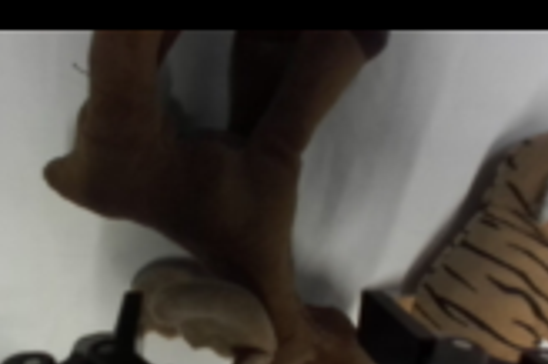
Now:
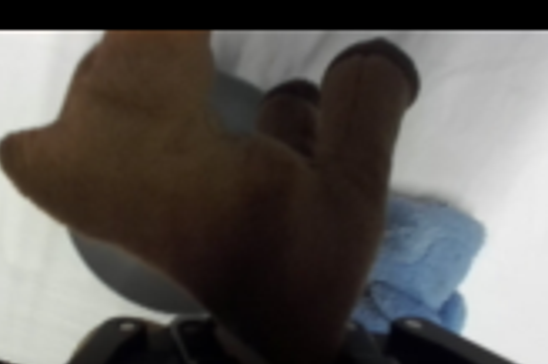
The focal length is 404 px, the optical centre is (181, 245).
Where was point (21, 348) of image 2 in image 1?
out of view
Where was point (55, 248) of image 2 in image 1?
out of view
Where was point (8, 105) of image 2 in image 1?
out of view
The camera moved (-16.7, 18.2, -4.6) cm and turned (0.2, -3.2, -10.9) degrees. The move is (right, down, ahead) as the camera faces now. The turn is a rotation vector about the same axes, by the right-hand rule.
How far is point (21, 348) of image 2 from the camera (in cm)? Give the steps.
Same point in image 1: out of view, so can't triangulate
Depth by eye ≈ 40.7 cm
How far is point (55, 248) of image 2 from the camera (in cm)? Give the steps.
Same point in image 1: out of view, so can't triangulate
Depth by eye ≈ 36.7 cm
